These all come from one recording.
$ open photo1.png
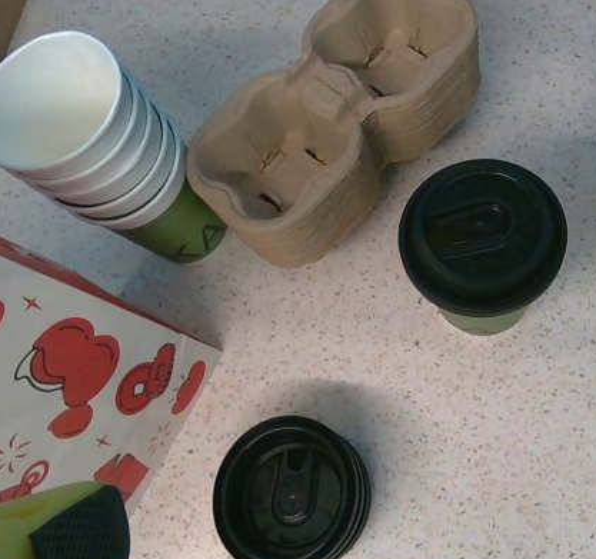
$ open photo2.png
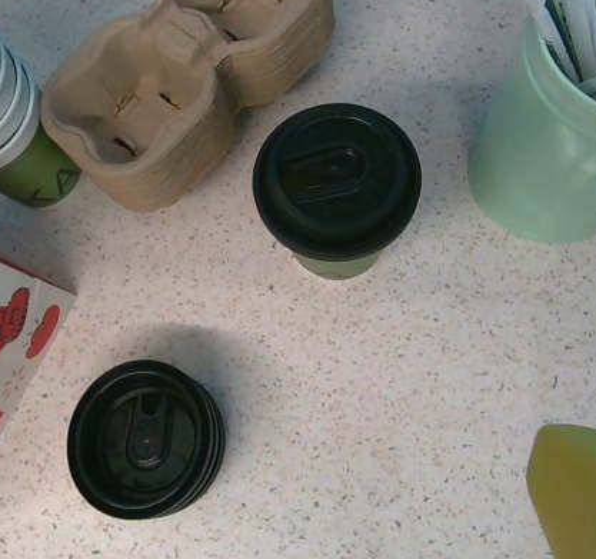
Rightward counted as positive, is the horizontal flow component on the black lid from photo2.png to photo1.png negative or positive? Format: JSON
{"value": "positive"}

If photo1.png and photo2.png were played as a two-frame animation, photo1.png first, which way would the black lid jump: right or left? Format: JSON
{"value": "left"}

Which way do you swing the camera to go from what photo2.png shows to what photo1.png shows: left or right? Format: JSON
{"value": "left"}

